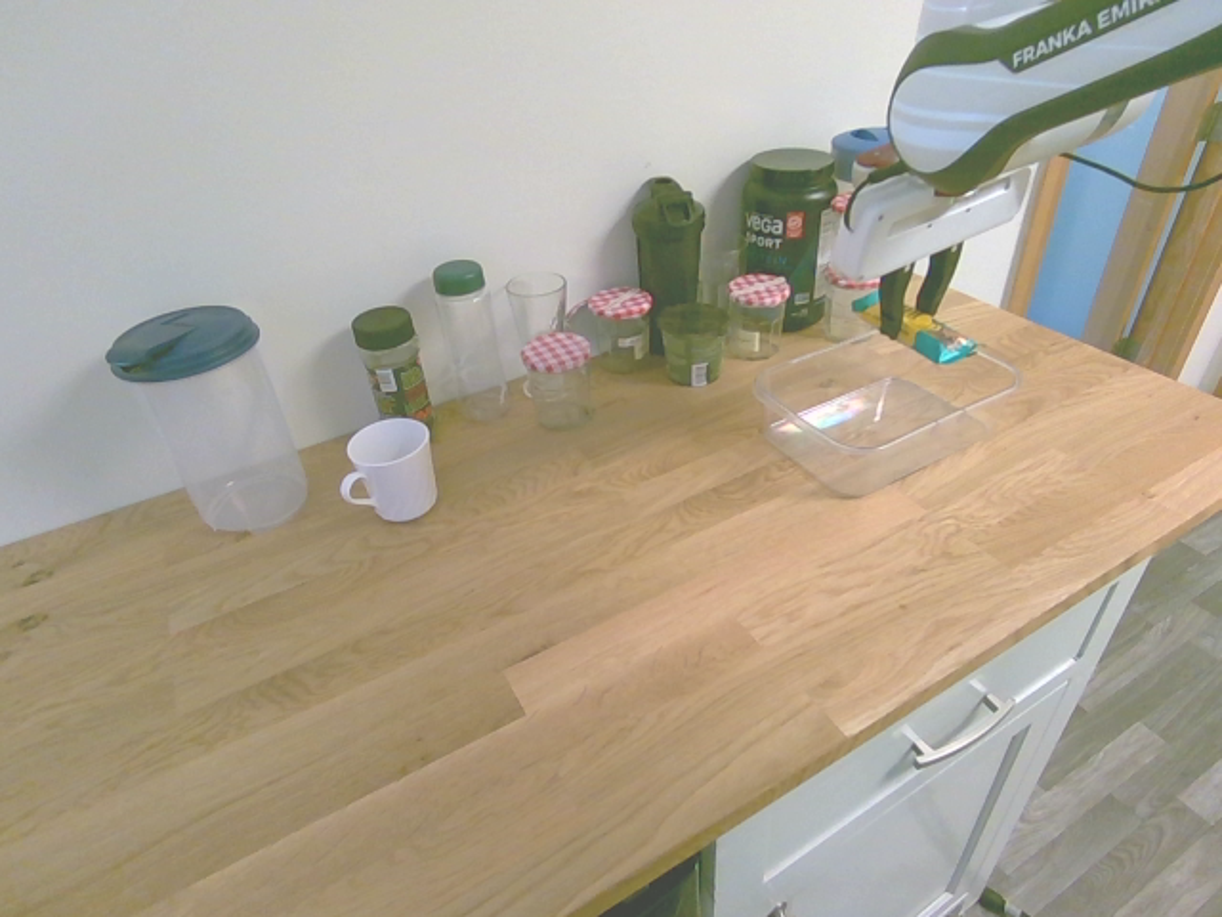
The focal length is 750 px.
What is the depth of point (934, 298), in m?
0.738
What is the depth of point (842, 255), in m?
0.653
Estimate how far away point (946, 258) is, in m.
0.705
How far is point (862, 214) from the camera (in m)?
0.622
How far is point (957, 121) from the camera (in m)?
0.459
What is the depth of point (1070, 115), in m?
0.410
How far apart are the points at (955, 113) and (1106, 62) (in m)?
0.087
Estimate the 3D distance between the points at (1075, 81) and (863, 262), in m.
0.251
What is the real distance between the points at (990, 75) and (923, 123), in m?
0.047
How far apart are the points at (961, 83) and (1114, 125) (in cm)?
13.2
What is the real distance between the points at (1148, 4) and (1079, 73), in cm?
4.1
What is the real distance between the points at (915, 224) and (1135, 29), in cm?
28.2
